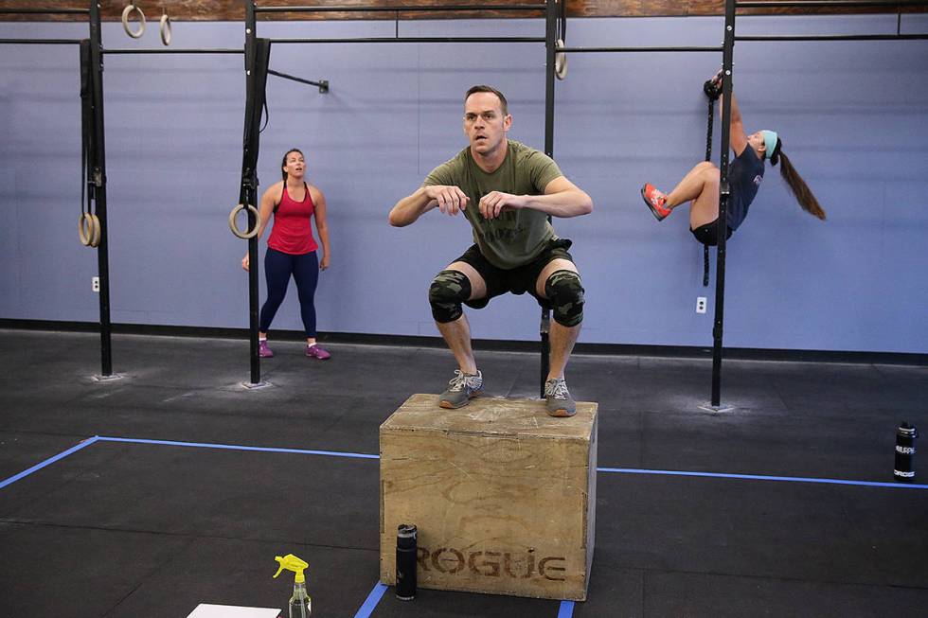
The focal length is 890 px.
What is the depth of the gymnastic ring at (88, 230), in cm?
490.2
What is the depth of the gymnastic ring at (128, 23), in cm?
454.1
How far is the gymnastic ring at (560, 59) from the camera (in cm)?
477.7
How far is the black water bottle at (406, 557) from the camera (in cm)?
245.3
